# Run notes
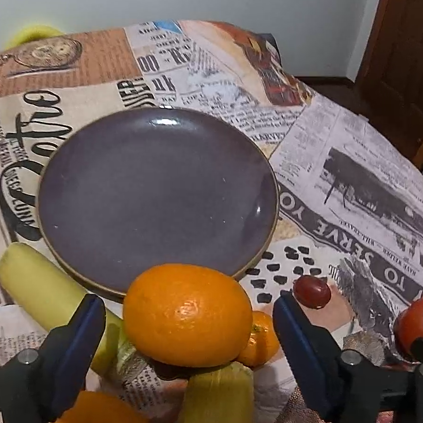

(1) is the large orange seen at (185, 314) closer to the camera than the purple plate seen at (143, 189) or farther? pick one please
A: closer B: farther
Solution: A: closer
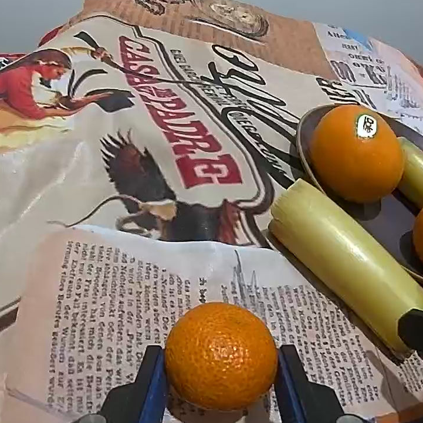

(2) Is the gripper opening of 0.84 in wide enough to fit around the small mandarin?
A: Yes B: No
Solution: B: No
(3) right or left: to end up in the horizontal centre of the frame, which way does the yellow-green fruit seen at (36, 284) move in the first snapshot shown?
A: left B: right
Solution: B: right
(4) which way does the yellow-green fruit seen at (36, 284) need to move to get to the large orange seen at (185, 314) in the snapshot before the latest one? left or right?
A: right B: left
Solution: A: right
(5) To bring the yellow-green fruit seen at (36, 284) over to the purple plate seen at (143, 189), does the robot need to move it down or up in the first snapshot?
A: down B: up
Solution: B: up
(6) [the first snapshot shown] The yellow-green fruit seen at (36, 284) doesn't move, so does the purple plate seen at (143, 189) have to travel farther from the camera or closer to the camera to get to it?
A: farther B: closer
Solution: B: closer
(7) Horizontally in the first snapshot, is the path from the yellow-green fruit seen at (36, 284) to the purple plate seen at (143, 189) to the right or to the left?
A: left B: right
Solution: B: right
